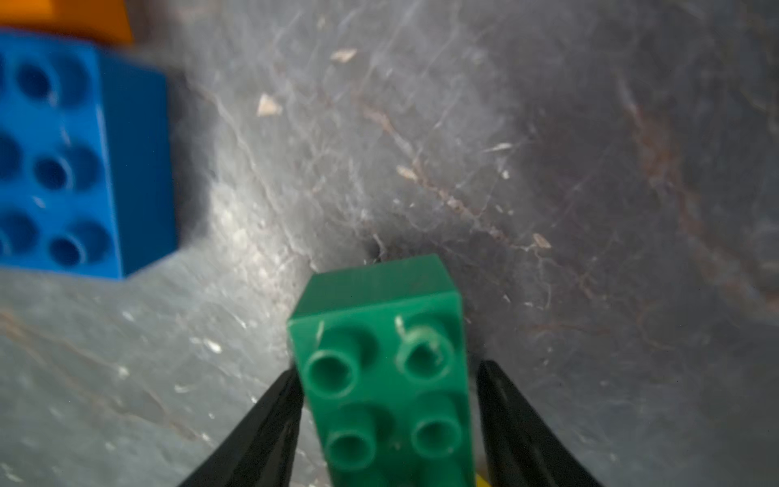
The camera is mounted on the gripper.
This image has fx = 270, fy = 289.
If this photo were rotated 180 degrees, which would then sit nearer the bottom edge, the blue brick at 87,220 or the orange brick at 93,19? -> the orange brick
From the camera's view, which way should the gripper move to get away from the blue brick at 87,220: right or left? -> right
